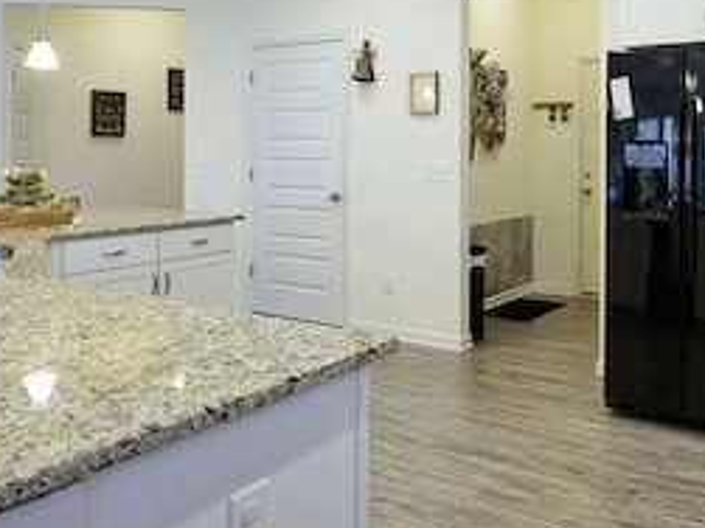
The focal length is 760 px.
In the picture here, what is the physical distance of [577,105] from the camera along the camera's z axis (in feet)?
20.9

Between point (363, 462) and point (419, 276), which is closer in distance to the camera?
point (363, 462)

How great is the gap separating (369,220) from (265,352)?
398 cm

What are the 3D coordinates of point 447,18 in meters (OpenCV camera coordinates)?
(0.62, -1.58, 4.66)

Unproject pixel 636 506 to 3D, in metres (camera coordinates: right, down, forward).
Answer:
(1.03, 0.85, 2.79)

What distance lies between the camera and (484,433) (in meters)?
3.53

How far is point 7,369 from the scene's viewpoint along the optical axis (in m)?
1.32

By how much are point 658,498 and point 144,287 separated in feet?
7.58

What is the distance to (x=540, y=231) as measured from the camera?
6.69 meters

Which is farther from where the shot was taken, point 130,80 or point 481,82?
point 130,80

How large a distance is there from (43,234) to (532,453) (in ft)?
7.26

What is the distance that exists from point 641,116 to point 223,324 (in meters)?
2.46

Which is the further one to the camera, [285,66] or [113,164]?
[113,164]

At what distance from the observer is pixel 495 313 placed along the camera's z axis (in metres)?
6.00

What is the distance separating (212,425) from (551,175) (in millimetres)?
5884

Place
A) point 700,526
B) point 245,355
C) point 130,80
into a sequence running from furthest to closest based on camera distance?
point 130,80 > point 700,526 > point 245,355

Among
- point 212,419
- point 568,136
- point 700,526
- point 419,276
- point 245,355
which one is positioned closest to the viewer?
point 212,419

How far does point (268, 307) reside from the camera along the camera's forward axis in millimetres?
5990

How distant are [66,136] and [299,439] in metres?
6.68

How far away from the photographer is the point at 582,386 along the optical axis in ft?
13.5

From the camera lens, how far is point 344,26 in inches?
205

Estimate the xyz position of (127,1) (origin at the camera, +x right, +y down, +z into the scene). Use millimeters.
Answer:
(-1686, -2017, 5790)

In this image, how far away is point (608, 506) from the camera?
280 centimetres
